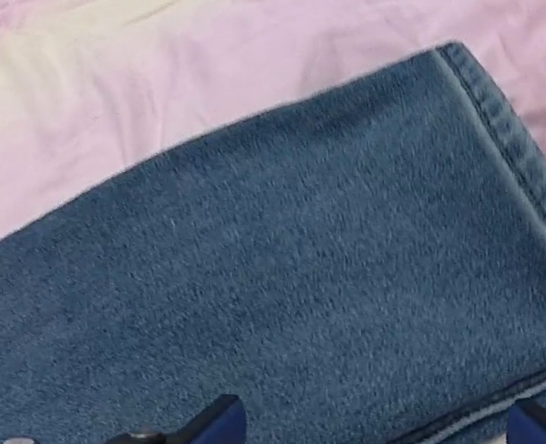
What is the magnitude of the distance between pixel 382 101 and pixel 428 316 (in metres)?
0.12

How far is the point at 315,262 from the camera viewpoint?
0.26 m

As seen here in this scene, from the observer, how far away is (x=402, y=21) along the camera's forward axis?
1.127 feet

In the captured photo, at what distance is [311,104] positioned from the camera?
30.1 centimetres

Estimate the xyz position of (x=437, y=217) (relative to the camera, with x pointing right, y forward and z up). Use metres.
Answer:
(0.072, 0.244, 0.002)

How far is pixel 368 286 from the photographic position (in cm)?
23.9

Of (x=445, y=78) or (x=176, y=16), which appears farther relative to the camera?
(x=176, y=16)

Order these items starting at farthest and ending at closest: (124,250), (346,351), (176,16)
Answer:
(176,16), (124,250), (346,351)

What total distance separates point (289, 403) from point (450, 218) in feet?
0.34

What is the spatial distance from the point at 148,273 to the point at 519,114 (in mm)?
210

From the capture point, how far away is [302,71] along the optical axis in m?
0.34

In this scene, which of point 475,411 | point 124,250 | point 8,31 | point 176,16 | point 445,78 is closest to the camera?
point 475,411

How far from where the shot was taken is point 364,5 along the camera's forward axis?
1.175ft

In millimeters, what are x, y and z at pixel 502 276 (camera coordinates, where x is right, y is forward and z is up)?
(93, 217, -21)

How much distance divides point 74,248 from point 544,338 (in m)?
0.25

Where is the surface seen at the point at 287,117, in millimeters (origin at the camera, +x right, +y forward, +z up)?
(7, 304, 56)

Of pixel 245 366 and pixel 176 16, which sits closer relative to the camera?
pixel 245 366

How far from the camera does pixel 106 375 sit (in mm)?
257

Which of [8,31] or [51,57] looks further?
[8,31]

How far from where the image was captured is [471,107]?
0.817 feet

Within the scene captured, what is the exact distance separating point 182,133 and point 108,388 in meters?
0.16

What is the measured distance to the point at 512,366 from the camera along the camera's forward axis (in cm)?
19.4

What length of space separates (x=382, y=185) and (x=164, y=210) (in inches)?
4.55
